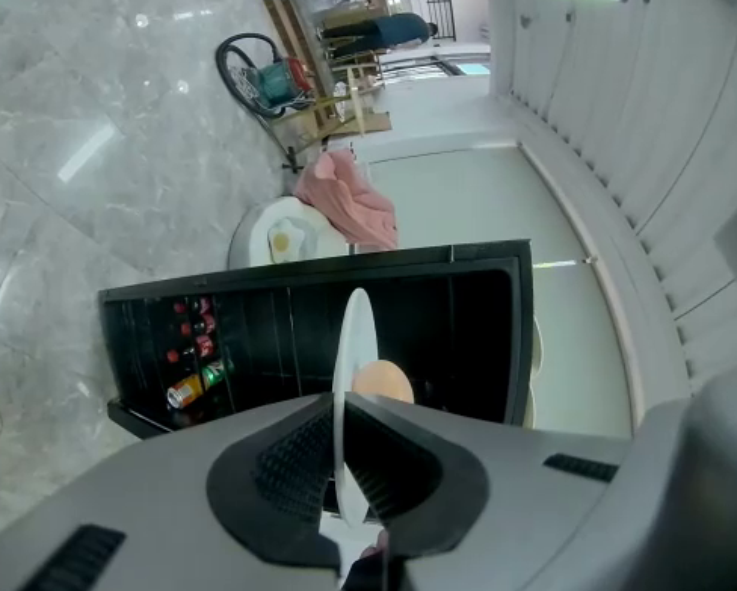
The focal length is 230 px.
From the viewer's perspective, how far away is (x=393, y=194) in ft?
7.395

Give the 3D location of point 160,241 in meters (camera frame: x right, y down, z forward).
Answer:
(-0.790, -0.206, 0.651)

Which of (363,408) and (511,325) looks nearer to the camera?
(363,408)

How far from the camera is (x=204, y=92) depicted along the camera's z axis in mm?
753

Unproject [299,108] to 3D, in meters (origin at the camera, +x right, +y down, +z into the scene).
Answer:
(-0.475, -1.401, 1.346)

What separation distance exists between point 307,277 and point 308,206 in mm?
1215

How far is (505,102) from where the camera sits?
240.8 centimetres

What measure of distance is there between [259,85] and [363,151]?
1.551m

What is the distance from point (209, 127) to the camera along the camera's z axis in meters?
0.834

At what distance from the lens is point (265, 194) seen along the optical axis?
1371mm

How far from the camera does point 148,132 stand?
1.705ft

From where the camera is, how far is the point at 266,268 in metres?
0.313

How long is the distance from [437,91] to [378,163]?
1.872m

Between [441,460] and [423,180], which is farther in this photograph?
[423,180]

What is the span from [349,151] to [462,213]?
1143 millimetres

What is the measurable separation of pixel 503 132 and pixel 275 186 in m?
2.634

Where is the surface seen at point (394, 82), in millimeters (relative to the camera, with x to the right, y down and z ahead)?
(583, -3728, 3125)

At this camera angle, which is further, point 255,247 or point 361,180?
point 361,180

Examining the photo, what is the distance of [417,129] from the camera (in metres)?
2.421

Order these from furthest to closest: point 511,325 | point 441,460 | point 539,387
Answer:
point 539,387
point 511,325
point 441,460

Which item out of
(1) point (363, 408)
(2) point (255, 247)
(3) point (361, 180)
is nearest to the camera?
(1) point (363, 408)

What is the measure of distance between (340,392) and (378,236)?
1594 mm

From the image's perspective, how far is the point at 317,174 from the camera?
1282 millimetres
